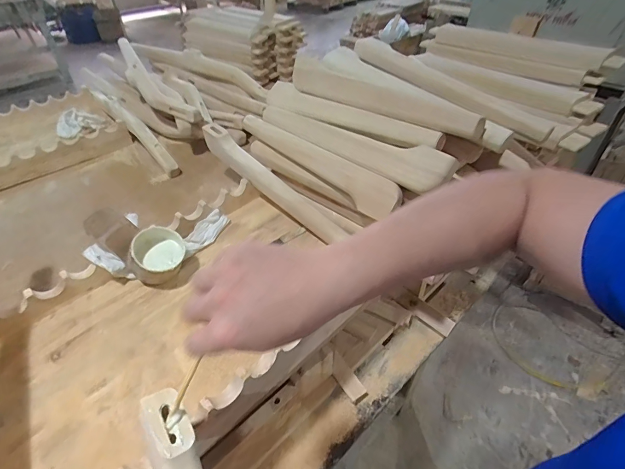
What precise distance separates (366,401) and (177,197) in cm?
57.8

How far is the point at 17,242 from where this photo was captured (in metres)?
0.71

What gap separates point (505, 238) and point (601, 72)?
0.69 m

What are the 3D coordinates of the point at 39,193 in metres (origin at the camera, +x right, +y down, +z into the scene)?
(-0.642, -0.096, 0.847)

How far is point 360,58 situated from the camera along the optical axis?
2.339 ft

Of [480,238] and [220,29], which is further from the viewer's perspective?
[220,29]

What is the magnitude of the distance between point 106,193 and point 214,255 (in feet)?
1.18

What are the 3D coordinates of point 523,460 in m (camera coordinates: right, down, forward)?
(0.700, 0.752, 1.198)

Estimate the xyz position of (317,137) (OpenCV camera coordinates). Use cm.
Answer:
(0.9, -18.1, 66.9)

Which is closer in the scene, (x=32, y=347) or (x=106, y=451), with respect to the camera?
(x=106, y=451)

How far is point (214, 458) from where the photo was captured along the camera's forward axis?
49.4 centimetres

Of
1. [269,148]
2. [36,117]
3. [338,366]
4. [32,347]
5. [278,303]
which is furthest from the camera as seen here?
[36,117]

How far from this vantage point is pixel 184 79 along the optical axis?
3.487 ft

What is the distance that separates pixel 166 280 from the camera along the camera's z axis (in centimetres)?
60.3

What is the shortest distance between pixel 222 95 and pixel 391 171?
641 millimetres

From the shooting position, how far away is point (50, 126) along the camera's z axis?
1041mm

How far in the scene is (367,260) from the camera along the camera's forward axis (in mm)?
274

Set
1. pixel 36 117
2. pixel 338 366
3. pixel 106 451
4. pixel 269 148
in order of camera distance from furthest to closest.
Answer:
pixel 36 117, pixel 269 148, pixel 338 366, pixel 106 451

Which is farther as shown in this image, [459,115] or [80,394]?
[459,115]

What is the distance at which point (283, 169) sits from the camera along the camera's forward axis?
0.73 meters

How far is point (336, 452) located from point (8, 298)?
2.009 ft

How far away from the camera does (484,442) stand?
1300 millimetres

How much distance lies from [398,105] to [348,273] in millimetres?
423
